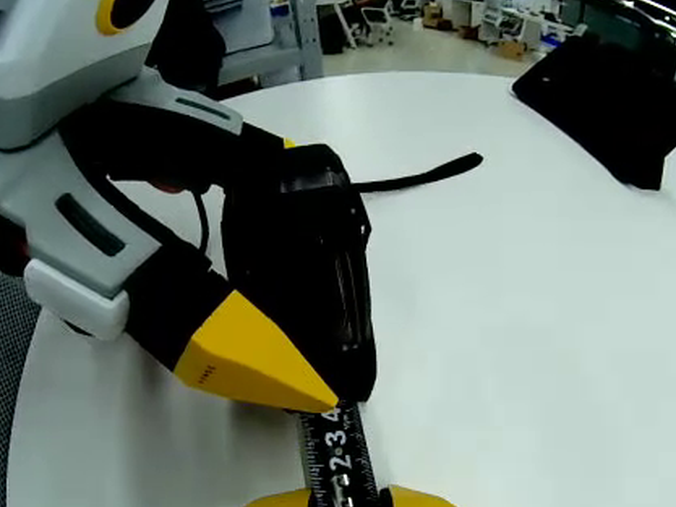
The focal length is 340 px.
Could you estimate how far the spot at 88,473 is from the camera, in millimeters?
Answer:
120 millimeters
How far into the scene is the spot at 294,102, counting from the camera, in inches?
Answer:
16.2 inches
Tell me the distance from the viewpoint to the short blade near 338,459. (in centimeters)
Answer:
10.2 centimeters
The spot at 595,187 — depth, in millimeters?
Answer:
234 millimeters
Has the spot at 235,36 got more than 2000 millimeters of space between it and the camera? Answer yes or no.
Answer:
No
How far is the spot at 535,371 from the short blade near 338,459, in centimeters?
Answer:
10.5 centimeters
